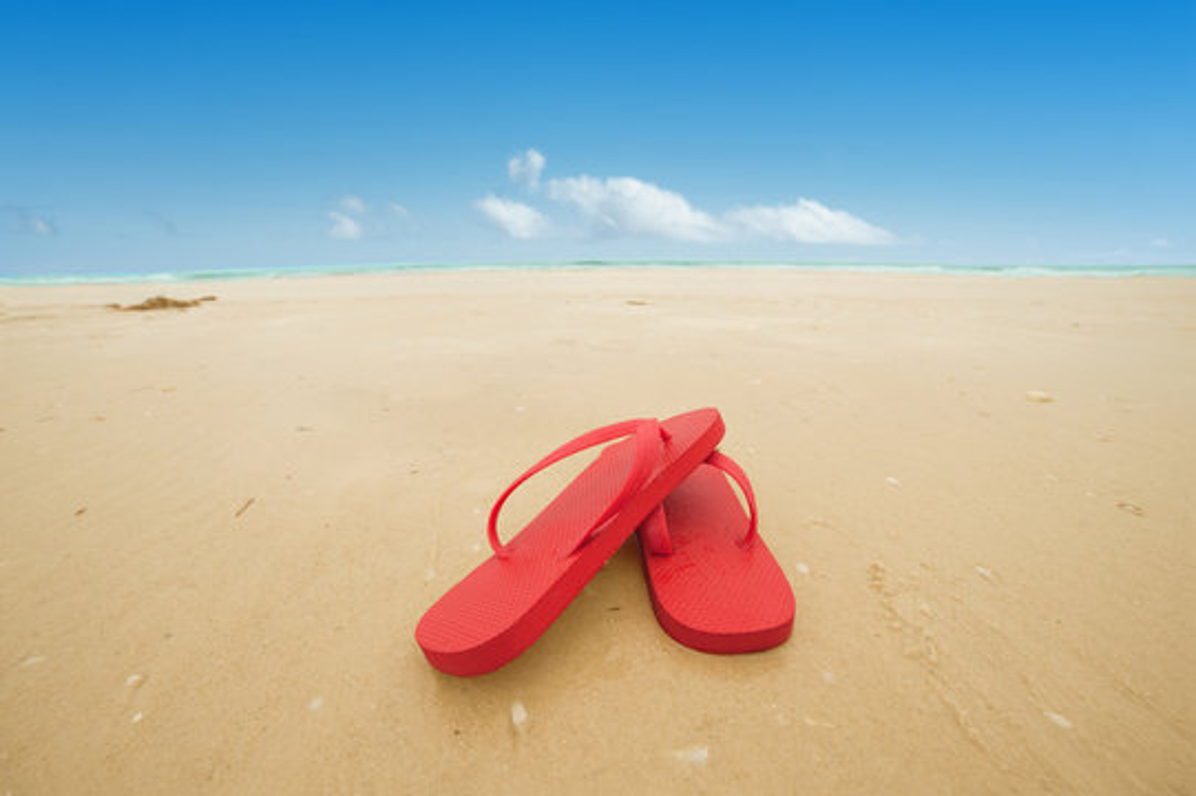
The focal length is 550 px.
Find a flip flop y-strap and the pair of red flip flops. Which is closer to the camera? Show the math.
Flip flop y-strap: pixel (580, 445), depth ≈ 37.0 cm
Pair of red flip flops: pixel (598, 520), depth ≈ 31.4 cm
Depths: 31.4 < 37.0
Closer: pair of red flip flops
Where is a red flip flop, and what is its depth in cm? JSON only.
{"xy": [562, 540], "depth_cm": 34.3}
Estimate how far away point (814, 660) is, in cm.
29.5
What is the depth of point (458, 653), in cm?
27.4
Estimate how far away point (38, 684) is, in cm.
29.2
